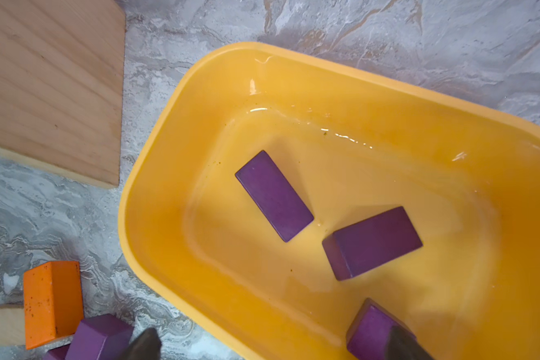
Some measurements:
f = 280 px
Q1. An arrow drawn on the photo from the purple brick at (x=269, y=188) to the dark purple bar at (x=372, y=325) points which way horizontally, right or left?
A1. Right

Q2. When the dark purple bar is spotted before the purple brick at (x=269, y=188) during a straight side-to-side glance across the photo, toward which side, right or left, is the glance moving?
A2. Left

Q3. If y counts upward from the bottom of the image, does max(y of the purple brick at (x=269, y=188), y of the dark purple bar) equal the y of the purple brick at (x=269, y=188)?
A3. Yes

